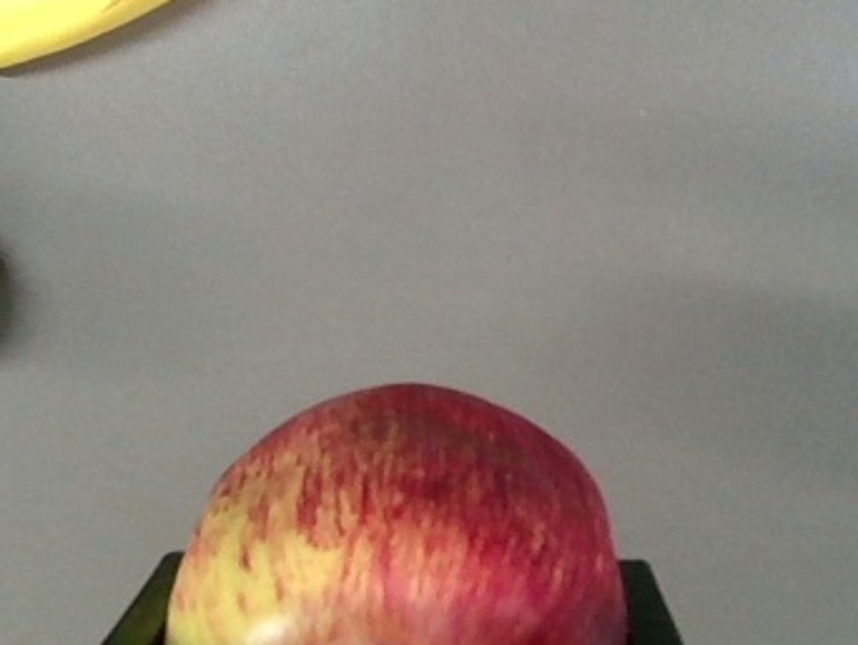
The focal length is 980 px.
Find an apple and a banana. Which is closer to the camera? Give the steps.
Apple: at (395, 641), depth ≈ 11.6 cm
Banana: at (38, 1), depth ≈ 33.3 cm
Comparison: 11.6 < 33.3
Answer: apple
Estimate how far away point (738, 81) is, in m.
0.36
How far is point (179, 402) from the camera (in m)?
0.40
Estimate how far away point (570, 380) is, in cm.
39.2
